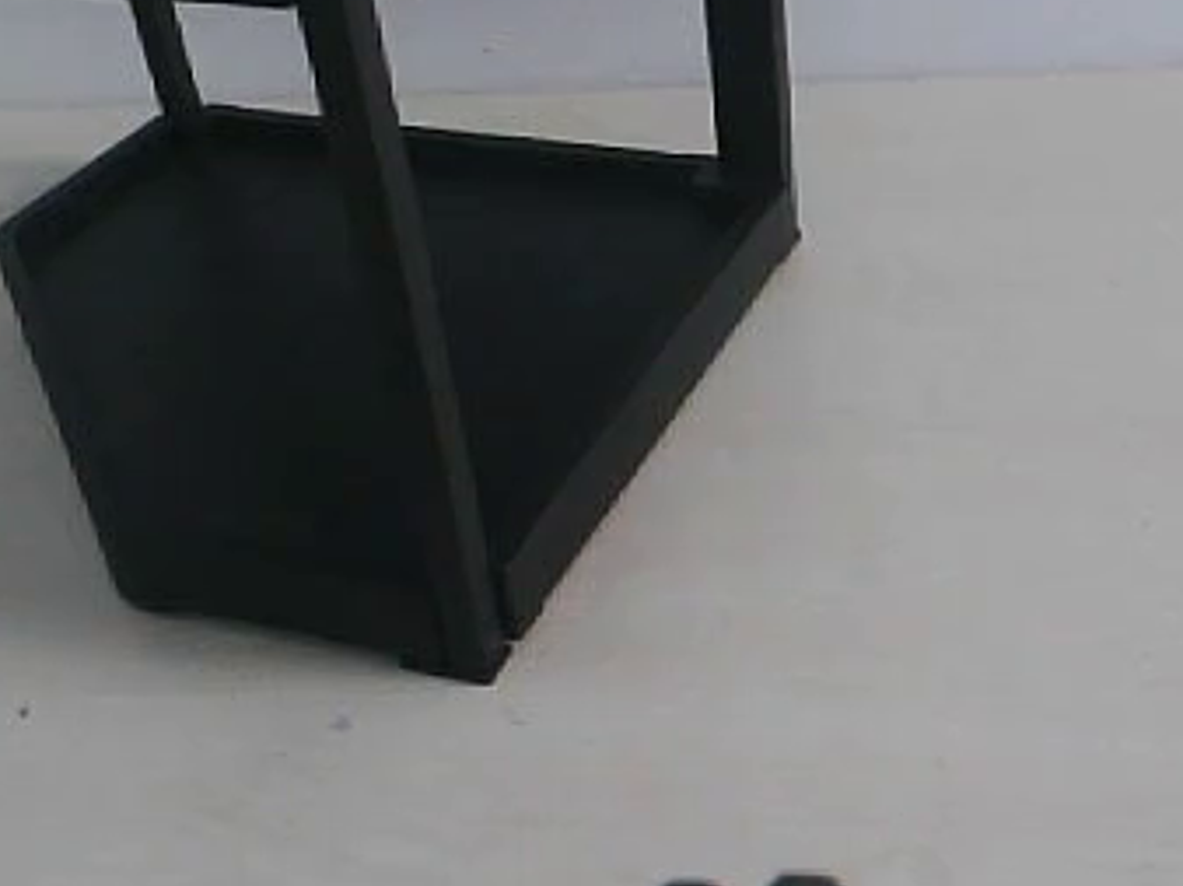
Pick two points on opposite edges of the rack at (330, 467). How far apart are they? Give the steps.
Real size ≈ 24.5 cm
Opposite edges: (5, 227), (796, 227)
Size in the image = 796 − 5 = 791 px
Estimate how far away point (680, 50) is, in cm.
67.1
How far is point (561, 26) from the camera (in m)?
0.670
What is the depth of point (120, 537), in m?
0.425
